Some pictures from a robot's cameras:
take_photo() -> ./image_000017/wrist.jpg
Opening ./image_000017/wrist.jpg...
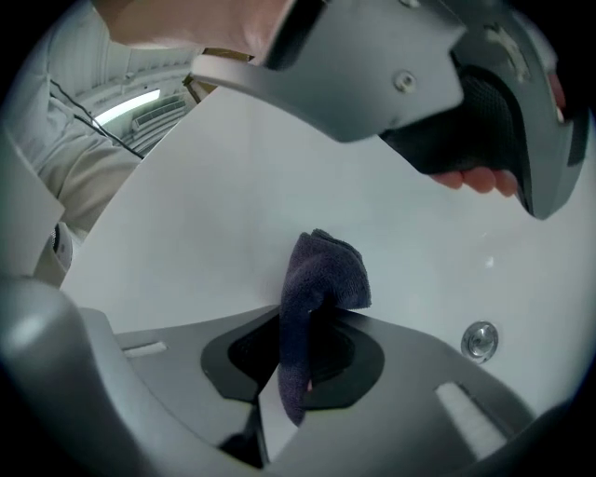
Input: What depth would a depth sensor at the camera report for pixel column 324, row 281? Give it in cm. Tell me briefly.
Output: Roughly 8.9 cm from the viewpoint.
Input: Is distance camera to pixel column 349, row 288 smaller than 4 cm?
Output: No.
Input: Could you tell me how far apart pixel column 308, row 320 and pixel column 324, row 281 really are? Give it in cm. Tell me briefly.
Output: Just about 2.8 cm.
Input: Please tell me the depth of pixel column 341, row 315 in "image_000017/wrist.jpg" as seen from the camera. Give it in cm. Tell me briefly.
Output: It's 8.1 cm away.
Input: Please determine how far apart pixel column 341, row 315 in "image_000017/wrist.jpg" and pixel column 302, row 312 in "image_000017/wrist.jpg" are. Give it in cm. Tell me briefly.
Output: I get 2.5 cm.
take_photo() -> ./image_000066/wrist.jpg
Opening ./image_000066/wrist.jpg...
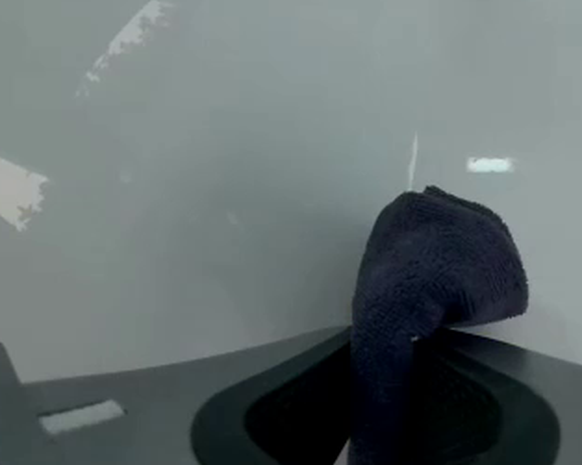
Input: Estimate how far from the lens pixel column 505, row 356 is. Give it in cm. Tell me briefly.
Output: Close to 6.1 cm.
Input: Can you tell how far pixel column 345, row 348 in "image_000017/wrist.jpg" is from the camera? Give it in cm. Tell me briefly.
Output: It's about 6.2 cm away.
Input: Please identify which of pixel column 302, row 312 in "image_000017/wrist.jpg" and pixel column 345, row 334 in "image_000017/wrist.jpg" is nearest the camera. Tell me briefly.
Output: Pixel column 345, row 334 in "image_000017/wrist.jpg", it seems.
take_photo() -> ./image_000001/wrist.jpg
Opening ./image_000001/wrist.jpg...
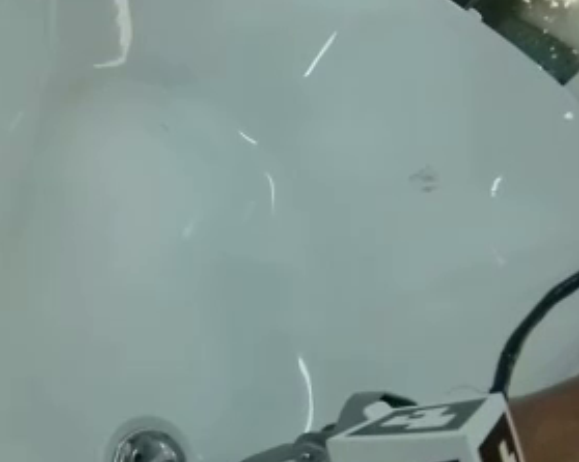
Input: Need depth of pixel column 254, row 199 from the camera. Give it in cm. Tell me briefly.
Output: The camera is 51.1 cm from pixel column 254, row 199.
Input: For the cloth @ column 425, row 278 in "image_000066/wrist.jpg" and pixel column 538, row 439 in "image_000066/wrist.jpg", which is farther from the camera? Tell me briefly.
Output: The cloth @ column 425, row 278 in "image_000066/wrist.jpg", by depth.
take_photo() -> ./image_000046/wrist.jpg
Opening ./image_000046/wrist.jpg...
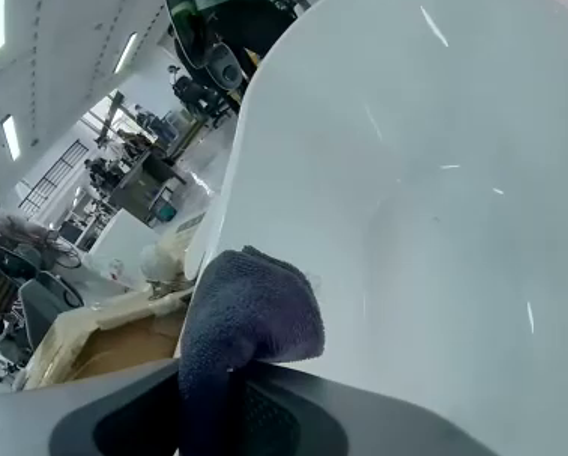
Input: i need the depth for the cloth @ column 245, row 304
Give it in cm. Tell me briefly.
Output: It's roughly 8.6 cm from the lens.
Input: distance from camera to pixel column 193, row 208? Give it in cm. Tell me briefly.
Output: The depth is 230.8 cm.
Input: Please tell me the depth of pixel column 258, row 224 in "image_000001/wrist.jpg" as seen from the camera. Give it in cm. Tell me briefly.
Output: About 47.8 cm from the camera.
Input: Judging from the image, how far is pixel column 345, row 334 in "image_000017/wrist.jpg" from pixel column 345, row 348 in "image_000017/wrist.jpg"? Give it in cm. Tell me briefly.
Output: Approximately 0.9 cm.
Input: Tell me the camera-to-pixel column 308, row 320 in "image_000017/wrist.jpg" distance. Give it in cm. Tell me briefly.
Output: Estimated at 8.4 cm.
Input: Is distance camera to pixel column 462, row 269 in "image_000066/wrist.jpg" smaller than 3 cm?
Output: No.
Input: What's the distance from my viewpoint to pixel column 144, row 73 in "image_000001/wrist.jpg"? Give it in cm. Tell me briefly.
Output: It's 55.7 cm away.
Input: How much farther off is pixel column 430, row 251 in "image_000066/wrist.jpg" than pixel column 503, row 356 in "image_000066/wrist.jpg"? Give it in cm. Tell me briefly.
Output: Looks like 2.0 cm.
